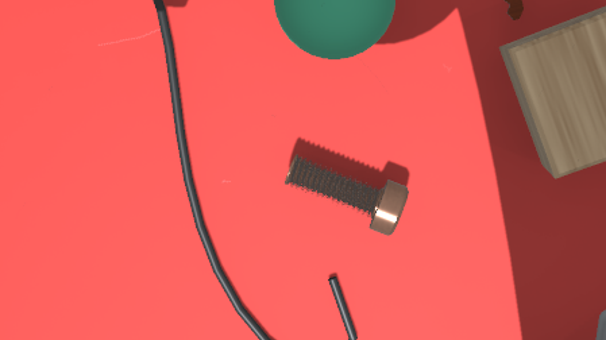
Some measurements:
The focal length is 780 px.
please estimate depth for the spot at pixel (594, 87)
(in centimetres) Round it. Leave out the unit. 24
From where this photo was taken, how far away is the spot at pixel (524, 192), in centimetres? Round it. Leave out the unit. 28
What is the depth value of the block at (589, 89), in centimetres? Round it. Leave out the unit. 24
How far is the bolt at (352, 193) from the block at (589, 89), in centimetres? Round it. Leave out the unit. 9
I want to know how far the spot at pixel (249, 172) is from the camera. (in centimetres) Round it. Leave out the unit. 29
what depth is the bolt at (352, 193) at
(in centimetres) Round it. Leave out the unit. 27
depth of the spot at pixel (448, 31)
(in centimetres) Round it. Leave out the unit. 27
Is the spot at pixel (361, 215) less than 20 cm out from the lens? No.
